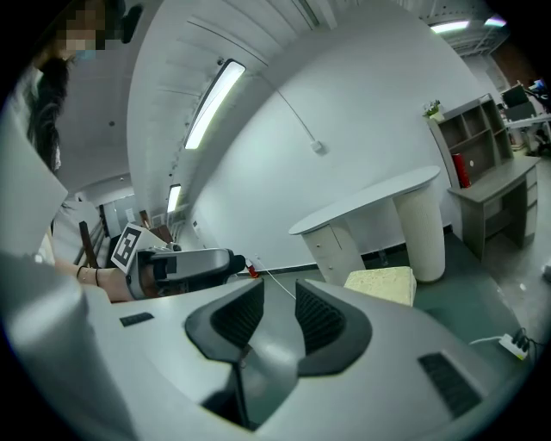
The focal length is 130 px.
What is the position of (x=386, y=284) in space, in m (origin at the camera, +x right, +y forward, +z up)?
(0.512, 0.462, -0.311)

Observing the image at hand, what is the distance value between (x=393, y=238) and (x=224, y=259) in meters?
1.567

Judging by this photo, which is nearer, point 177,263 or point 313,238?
point 177,263

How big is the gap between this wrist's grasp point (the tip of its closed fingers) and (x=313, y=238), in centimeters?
95.3

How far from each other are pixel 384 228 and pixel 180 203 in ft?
14.380

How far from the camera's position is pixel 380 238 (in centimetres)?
114.5

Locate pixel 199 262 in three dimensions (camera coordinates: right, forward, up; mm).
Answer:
(-83, 122, -47)

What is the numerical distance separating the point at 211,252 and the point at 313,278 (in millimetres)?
1651

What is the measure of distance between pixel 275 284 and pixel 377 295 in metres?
1.615

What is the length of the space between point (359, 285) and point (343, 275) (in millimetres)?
475

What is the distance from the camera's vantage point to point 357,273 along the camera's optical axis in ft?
2.143

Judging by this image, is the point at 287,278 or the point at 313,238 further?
the point at 287,278

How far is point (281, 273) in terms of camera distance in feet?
6.636

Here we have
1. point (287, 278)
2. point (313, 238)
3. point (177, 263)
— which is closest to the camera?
point (177, 263)

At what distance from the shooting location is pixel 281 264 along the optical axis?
1.957m

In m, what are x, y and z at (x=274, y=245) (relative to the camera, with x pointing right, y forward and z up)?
(-0.046, 1.841, -0.386)

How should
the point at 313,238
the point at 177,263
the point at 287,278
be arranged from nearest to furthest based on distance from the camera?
1. the point at 177,263
2. the point at 313,238
3. the point at 287,278

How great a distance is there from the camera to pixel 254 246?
2.093 metres

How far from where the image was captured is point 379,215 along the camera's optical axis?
42.57 inches

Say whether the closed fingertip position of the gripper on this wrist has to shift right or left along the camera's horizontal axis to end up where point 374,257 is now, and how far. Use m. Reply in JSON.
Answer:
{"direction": "right", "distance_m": 1.093}

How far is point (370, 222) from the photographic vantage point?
3.770 feet

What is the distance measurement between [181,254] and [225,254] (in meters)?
0.050

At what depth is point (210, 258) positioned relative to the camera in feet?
0.416

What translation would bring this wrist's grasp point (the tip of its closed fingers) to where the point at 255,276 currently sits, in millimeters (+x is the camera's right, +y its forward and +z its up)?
(-419, 2259, -1063)

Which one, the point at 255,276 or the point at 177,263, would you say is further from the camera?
the point at 255,276

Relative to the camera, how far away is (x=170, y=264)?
0.115 meters
